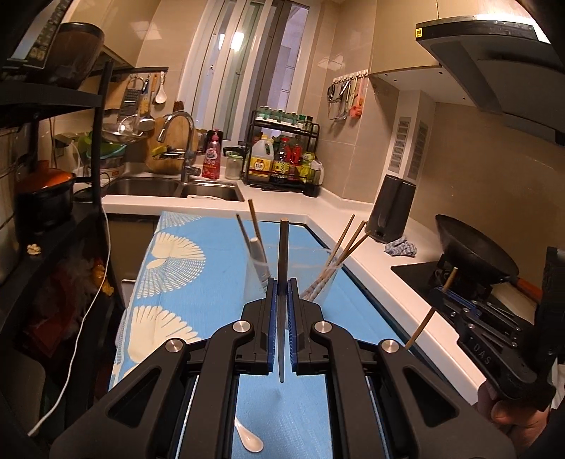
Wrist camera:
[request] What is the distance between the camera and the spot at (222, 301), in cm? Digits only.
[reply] 41
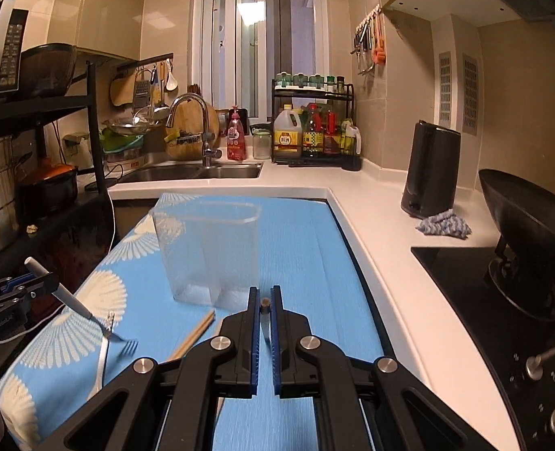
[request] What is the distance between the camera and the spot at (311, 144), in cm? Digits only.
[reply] 111
